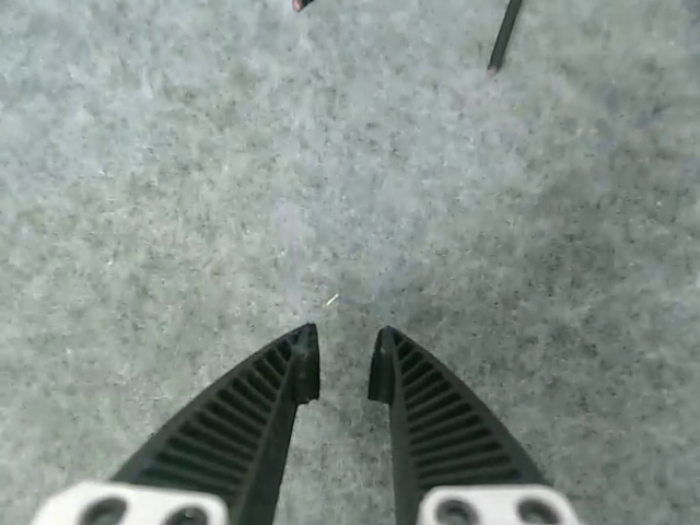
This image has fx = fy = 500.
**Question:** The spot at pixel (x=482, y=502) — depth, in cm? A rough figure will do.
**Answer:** 8 centimeters.

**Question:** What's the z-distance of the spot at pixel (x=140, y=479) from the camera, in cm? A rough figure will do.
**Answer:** 8 centimeters.

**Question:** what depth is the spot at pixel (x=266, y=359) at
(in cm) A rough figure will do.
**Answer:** 12 centimeters.

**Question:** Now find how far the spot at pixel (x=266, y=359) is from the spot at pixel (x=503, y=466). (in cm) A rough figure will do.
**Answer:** 6 centimeters.

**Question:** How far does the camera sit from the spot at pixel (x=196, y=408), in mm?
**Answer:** 96 millimeters.

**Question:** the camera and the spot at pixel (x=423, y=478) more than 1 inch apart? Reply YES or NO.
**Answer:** YES.

